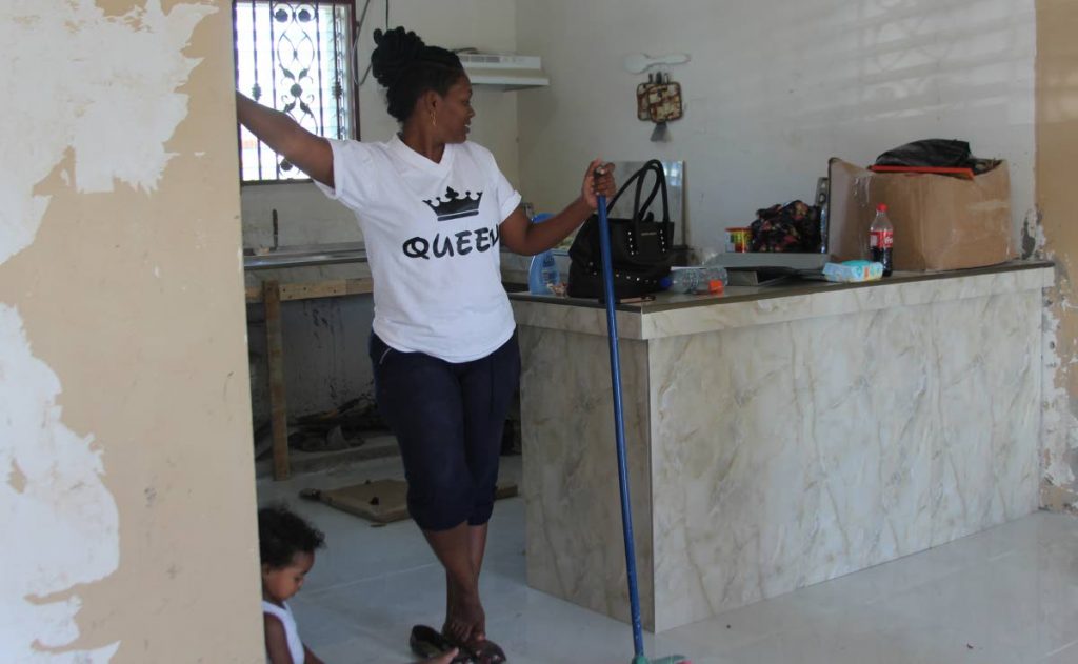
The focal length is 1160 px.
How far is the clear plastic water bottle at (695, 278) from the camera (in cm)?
333.0
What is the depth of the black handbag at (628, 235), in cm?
315.8
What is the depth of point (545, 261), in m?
3.445
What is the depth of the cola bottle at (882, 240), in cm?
372.9
